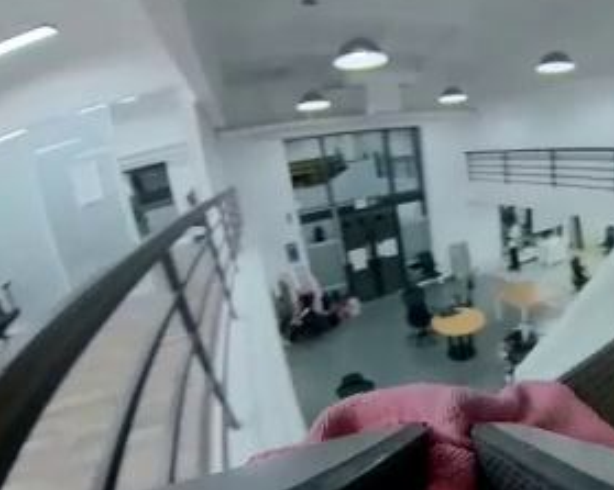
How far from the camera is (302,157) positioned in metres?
8.272

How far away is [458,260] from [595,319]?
278.98 inches

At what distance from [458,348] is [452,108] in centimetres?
627.9

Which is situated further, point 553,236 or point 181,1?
point 553,236

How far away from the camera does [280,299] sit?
27.096 feet

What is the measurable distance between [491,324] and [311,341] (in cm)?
418.2

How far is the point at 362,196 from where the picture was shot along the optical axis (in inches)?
341.50

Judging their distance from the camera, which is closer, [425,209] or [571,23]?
[571,23]

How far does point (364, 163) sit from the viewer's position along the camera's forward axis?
8.556 metres

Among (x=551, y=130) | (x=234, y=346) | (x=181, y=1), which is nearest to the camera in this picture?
(x=181, y=1)

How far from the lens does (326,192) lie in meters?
8.507

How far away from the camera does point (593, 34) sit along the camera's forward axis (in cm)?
357.3

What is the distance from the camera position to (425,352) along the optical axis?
20.237ft

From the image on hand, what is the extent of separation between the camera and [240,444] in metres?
1.387

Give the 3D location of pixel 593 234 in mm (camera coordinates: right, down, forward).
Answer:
(8218, -453, 7346)

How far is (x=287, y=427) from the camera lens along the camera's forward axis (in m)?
1.423

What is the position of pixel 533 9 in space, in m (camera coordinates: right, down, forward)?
(3.263, -4.028, 3.958)

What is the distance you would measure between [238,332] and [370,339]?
5342mm

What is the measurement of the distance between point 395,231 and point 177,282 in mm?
8167

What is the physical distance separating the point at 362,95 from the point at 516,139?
12.350 feet

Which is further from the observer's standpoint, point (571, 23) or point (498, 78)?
point (498, 78)

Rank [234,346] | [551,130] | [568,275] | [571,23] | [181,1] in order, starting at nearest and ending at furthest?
[181,1] → [234,346] → [571,23] → [551,130] → [568,275]

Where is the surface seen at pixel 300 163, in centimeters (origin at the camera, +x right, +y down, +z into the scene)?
(-20.8, -195.3, 829.4)
